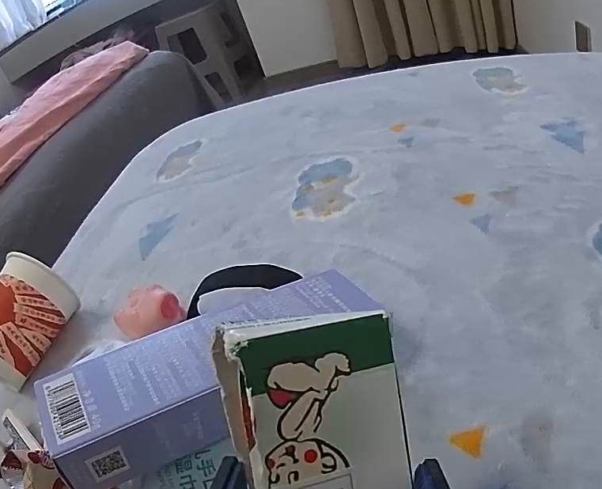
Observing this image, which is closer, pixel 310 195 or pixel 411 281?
pixel 411 281

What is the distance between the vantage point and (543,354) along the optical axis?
0.652 feet

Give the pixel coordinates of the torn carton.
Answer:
(331,452)

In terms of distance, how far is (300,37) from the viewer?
195.6 centimetres

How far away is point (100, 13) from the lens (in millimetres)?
2111

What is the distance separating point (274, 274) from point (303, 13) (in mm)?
1912

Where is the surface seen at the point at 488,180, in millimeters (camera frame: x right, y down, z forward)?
(127, -48, 317)

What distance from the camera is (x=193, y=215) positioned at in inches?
15.87

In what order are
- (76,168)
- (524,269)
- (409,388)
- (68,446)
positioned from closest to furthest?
(68,446) → (409,388) → (524,269) → (76,168)

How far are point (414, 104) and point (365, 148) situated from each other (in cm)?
9.4

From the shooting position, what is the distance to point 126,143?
35.88 inches

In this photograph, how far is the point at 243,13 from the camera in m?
1.918

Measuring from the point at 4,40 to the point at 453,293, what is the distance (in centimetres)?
296.6

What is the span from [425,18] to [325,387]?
75.09 inches

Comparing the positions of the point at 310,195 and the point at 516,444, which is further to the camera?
the point at 310,195

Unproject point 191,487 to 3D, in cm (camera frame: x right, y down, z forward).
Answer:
(-4.7, 9.7, 17.8)

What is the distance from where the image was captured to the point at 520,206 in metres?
0.286

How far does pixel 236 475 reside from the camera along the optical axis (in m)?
0.098
